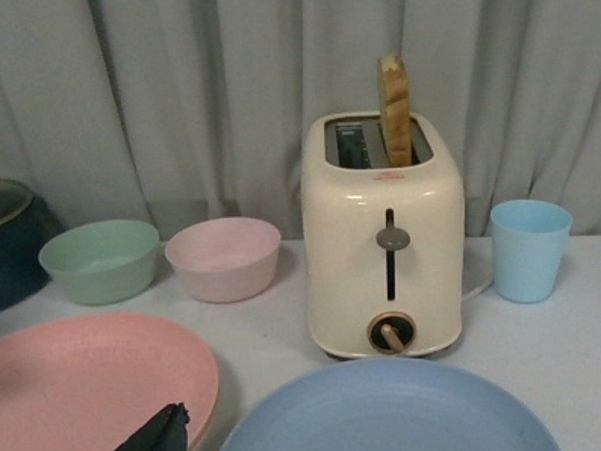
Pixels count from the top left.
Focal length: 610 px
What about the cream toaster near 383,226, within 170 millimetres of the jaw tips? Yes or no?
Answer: No
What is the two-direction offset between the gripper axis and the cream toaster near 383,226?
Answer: Right by 9 millimetres, down by 124 millimetres
